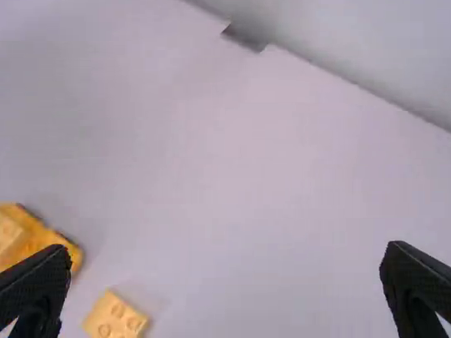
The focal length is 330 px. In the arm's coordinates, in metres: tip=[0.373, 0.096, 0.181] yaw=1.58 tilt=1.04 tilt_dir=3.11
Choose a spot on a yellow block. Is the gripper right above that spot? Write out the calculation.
Yellow block: pixel (112, 319)
Going straight down, the gripper lands at: (211, 323)
Offset right in the image ≈ -0.079 m
Offset up in the image ≈ 0.001 m
Image right, in the arm's axes = (cos(yaw), sin(yaw)) = (cos(1.58), sin(1.58)) = (-0.009, 1.000)
Image up, in the arm's axes = (-sin(yaw), cos(yaw)) = (-1.000, -0.009)
Move = offset right × image right + offset up × image up = -0.079 × (-0.009, 1.000) + 0.001 × (-1.000, -0.009) = (0.000, -0.079) m
Target = tip + move = (0.373, 0.096) + (0.000, -0.079) = (0.373, 0.017) m
Distance to move = √(0.000² + (-0.079)²) = 0.079 m
Lined up (within 0.02 m)? 0.079 ≥ 0.02, so no
